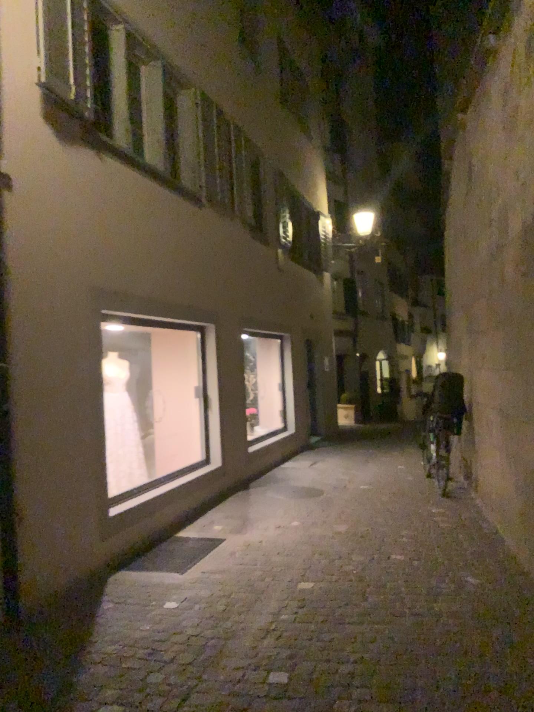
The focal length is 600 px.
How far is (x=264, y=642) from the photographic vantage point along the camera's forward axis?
3.28 meters

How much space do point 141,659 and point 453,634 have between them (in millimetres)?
1664

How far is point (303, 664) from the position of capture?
9.89 feet

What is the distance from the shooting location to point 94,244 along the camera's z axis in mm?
4828

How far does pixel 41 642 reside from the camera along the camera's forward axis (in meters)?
3.39

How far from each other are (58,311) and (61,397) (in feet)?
2.08

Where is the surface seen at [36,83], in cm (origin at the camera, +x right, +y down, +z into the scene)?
(-160, -185, 417)

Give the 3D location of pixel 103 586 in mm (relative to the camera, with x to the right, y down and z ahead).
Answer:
(-1144, 1676, 4191)

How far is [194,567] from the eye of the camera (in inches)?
178

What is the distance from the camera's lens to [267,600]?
383cm

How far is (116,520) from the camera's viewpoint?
4949mm

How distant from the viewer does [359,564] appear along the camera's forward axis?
435cm

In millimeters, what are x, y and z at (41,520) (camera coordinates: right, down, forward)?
(-1528, 1172, 4070)

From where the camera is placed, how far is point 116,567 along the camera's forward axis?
15.2 feet

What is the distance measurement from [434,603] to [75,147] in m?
4.14

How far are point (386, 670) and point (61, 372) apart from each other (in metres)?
2.93
